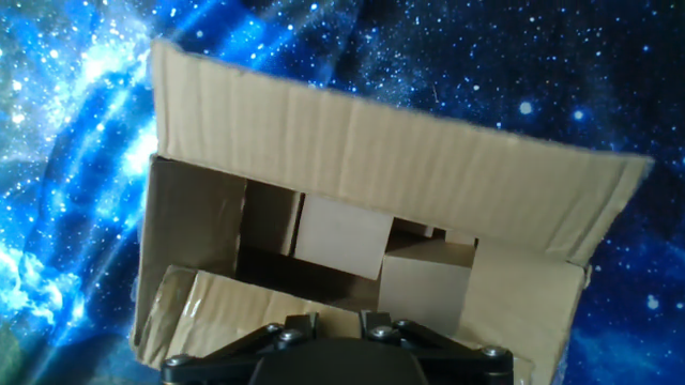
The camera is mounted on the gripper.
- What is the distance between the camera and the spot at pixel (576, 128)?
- Approximately 35.0 centimeters.
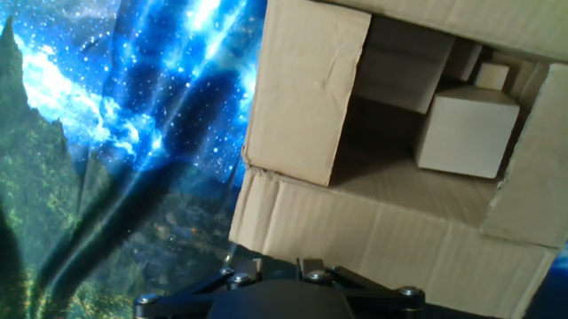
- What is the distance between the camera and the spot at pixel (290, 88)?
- Approximately 23.2 centimeters.
